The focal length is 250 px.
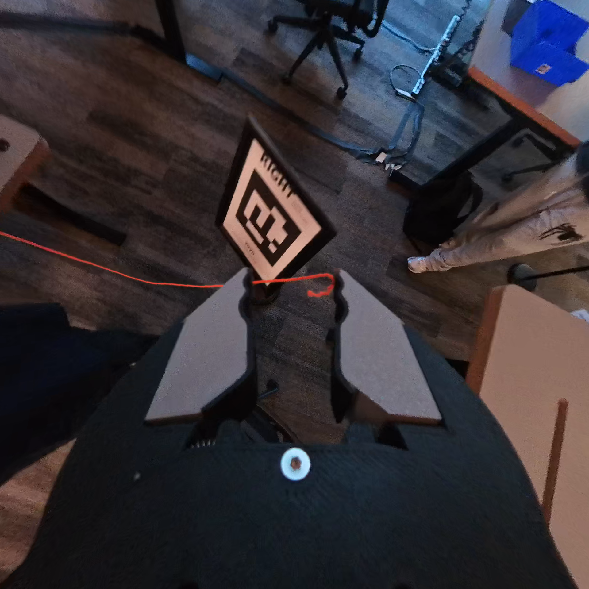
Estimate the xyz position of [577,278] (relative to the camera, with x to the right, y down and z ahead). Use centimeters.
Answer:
(230.3, -13.4, 201.3)

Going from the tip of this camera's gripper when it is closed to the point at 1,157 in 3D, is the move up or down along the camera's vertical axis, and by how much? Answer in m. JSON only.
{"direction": "up", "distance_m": 0.338}

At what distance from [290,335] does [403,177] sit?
1363mm

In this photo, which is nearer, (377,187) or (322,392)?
(322,392)

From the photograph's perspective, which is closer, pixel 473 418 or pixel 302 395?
pixel 473 418

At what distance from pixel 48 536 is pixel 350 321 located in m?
0.09

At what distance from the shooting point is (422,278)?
172.5 cm

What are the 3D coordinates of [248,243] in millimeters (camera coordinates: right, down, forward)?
(-112, -124, 602)

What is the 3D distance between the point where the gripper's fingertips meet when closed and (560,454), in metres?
0.59

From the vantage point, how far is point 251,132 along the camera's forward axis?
0.42 metres

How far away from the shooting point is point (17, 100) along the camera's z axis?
4.443 feet

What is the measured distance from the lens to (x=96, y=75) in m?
1.45

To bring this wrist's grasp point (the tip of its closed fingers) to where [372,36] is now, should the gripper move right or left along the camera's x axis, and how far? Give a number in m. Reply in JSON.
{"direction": "right", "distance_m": 0.456}

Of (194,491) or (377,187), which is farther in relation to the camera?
(377,187)

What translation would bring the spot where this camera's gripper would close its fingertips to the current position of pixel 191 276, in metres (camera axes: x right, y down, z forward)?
(-0.591, -0.091, 1.270)

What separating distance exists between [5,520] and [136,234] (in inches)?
57.64

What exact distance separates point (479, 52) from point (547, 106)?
37.1 cm

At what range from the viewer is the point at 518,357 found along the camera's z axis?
42.8cm

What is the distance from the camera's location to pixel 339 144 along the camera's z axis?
1.72 m

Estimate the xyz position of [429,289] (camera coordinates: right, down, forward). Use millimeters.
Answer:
(938, -33, 1724)

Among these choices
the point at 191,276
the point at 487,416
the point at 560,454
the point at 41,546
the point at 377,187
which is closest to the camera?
the point at 41,546

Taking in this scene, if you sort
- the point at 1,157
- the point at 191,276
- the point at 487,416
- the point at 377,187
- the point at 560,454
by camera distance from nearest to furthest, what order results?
the point at 487,416, the point at 560,454, the point at 1,157, the point at 191,276, the point at 377,187

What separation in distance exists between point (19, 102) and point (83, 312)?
1221mm

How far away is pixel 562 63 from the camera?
989 mm

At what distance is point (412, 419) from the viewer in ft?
0.20

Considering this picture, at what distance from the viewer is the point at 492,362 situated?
41.5 centimetres

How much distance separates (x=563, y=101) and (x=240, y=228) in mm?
1540
